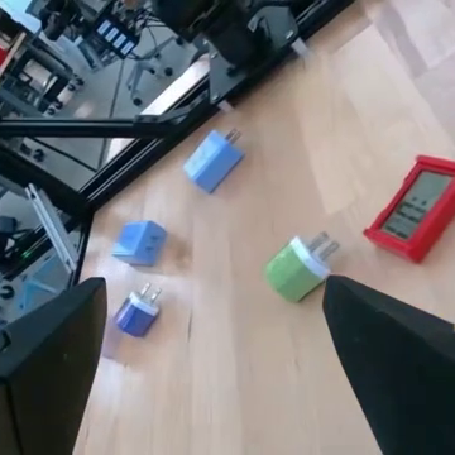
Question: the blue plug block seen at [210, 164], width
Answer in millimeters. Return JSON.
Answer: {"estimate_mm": 43}

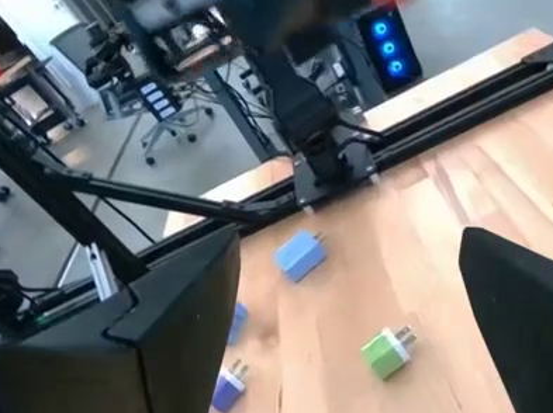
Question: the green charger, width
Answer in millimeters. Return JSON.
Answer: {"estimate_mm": 34}

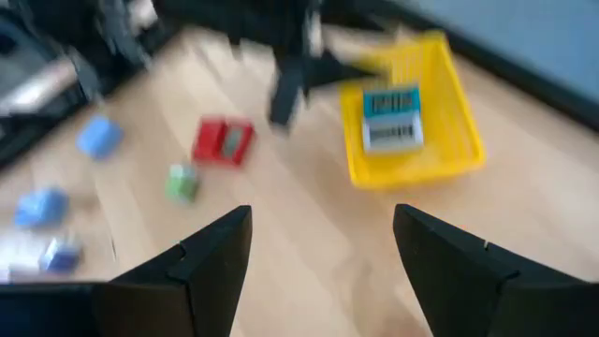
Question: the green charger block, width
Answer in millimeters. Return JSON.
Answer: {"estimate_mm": 35}

